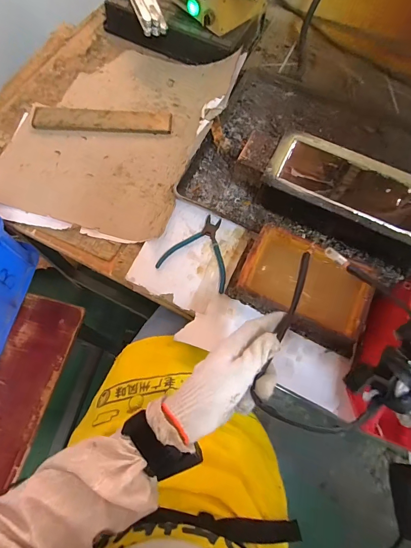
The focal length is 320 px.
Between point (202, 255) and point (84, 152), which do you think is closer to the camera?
point (202, 255)

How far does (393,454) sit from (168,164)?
1.357m

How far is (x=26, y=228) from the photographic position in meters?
0.623

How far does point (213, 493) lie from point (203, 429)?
0.146m

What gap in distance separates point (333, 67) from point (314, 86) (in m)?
0.107

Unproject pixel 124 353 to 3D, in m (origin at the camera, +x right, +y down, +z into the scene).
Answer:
(-0.141, 0.139, 0.553)

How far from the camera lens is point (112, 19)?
2.599 feet

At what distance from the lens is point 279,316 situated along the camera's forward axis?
372 millimetres

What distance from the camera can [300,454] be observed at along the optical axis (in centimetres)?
140.3

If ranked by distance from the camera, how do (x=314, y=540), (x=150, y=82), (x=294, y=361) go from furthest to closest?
1. (x=314, y=540)
2. (x=150, y=82)
3. (x=294, y=361)

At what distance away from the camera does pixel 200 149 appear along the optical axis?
0.662m

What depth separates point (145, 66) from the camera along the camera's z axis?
789 mm

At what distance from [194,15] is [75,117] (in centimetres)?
36.4

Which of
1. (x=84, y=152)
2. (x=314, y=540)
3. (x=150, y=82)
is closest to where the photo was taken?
(x=84, y=152)

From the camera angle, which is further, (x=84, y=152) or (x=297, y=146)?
(x=84, y=152)

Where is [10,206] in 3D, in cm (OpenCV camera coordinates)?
(-38.6, -13.3, 62.7)

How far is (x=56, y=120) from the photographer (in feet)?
2.309

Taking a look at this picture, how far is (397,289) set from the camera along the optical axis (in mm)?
486

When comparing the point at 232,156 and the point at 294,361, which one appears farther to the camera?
the point at 232,156

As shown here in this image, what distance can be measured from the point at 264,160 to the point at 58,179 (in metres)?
0.430

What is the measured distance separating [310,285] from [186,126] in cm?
45.0

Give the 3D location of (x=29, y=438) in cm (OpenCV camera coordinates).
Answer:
(-32.1, 29.9, 57.8)

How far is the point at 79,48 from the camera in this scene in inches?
30.98
